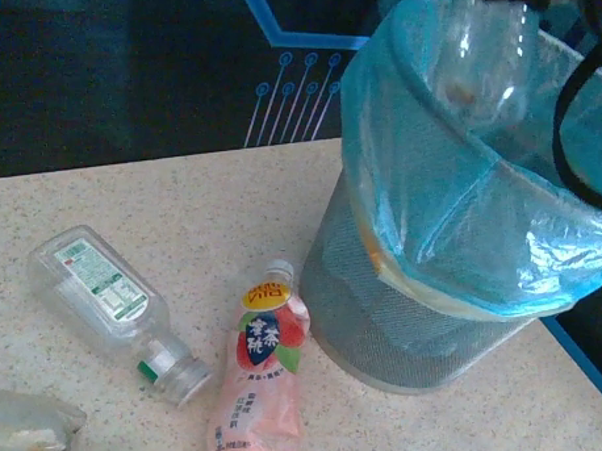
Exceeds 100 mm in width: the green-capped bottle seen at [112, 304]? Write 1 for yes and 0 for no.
0
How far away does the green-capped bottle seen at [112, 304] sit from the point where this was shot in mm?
Its depth is about 389 mm.
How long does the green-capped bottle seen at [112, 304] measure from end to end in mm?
That's around 161 mm.
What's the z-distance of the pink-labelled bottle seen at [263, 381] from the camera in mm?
404 mm.
